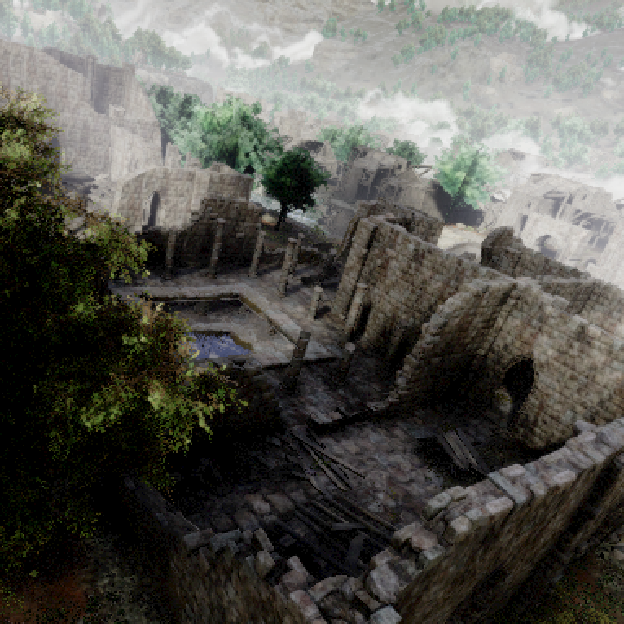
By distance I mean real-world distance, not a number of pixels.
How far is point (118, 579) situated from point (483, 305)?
1982 cm

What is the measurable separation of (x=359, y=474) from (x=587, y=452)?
953cm

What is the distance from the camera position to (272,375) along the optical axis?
2613 centimetres

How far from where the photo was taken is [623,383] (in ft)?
76.5

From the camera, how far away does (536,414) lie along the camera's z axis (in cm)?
2615

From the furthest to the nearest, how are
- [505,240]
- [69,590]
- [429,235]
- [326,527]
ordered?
[429,235] > [505,240] > [326,527] > [69,590]

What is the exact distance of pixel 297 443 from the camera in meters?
21.2

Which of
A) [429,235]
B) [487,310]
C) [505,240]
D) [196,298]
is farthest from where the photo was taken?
[429,235]

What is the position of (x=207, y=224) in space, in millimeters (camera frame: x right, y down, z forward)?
(-7531, -6058, 37575)

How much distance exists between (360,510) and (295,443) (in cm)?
395

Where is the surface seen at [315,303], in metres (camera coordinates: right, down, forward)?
(0.08, -0.37, 33.71)

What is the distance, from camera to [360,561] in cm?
1557

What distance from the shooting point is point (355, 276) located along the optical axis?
113ft

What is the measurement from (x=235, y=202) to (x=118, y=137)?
30.7m

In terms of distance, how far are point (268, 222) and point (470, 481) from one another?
4837 cm

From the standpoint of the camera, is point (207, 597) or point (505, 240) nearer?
point (207, 597)

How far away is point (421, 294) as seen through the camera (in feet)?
102

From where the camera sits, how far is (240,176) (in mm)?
51884

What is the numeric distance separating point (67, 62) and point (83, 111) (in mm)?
10227

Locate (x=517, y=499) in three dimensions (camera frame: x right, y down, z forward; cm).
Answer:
(403, 374, 1031)

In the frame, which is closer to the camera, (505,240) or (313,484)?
(313,484)

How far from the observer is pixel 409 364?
983 inches

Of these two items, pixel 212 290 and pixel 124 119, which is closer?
pixel 212 290
